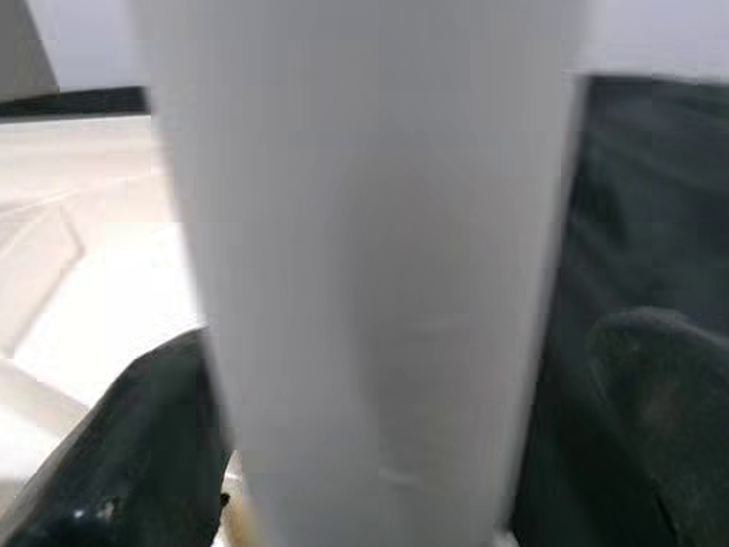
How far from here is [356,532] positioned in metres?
0.071

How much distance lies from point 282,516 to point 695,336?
0.063 meters

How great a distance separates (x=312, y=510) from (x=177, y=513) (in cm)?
1.6

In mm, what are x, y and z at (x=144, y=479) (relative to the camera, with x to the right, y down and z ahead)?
(-24, 22, 62)

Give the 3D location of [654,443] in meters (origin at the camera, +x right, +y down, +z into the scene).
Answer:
(0.039, 0.023, 0.076)

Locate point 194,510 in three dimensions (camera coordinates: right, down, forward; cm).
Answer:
(-2.0, 2.8, 6.9)

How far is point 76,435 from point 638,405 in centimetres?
7.4

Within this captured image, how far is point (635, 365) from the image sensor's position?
86mm

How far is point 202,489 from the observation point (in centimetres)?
7.1

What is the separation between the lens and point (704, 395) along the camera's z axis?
2.81 inches

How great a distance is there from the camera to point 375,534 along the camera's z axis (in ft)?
0.233

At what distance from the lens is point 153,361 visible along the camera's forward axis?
0.250 ft

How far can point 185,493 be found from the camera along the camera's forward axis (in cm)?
6.8

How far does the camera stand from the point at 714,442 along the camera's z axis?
67 mm

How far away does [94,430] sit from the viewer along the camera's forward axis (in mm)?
65
